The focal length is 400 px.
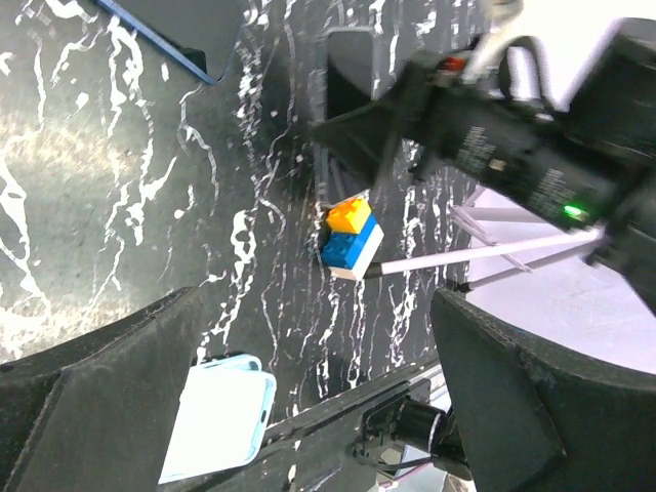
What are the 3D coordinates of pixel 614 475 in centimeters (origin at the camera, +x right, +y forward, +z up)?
(4.5, 6.1, -3.5)

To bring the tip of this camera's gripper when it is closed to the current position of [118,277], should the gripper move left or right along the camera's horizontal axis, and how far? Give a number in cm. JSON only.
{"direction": "left", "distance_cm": 12.8}

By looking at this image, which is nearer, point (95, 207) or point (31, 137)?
point (31, 137)

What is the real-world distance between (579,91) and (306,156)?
0.227 metres

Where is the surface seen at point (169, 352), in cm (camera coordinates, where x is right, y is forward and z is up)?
(-4.5, 11.9, -3.1)

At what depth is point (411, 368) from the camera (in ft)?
2.037

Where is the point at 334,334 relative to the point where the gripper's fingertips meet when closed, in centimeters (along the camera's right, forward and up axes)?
(1.8, 30.0, -7.7)

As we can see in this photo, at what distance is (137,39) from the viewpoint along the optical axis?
0.822 ft

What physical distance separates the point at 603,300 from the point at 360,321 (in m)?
0.454

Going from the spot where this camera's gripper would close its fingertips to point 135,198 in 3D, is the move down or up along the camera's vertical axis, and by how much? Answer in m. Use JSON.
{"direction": "up", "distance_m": 0.051}

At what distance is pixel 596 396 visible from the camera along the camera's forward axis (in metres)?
0.061

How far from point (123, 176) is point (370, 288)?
325mm

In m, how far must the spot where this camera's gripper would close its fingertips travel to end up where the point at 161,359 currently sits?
0.058

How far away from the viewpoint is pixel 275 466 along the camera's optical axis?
39.8 centimetres

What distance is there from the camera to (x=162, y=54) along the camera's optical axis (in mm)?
264

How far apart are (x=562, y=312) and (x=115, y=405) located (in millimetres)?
772

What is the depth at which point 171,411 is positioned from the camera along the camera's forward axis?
0.121 metres

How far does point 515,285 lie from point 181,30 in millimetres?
694

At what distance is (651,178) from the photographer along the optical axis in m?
0.221

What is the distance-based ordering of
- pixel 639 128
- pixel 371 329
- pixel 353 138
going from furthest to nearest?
pixel 371 329
pixel 353 138
pixel 639 128

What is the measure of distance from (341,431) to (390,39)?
1.566 feet

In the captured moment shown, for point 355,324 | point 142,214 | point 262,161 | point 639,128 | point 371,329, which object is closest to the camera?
point 639,128

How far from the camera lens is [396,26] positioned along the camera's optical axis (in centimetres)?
48.8

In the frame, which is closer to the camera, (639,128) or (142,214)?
(639,128)

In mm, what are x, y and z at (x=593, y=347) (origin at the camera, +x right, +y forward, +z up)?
(462, 669, -166)

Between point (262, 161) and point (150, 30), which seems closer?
point (150, 30)

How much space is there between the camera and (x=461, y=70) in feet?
0.840
